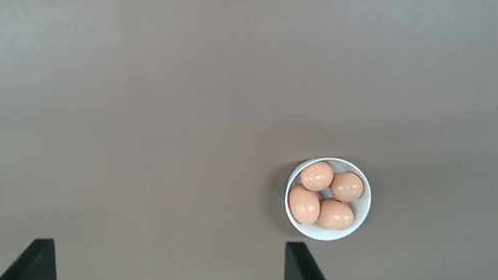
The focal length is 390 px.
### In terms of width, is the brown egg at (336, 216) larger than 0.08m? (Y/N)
N

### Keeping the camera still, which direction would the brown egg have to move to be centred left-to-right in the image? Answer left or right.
left

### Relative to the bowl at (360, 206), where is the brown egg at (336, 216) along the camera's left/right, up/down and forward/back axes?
left: 0.036m, then down: 0.011m, then back: 0.010m

